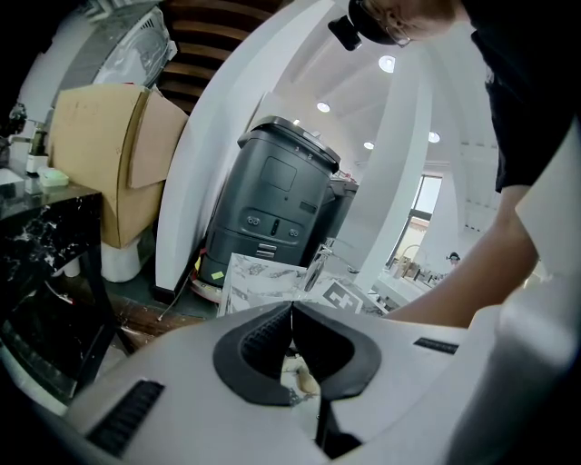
Pixel [294, 255] closer than 80 in to the lens?
yes
Pixel [331, 276] closer than 30 in to the lens?
yes
Pixel [350, 118] closer than 70 in to the lens?
no
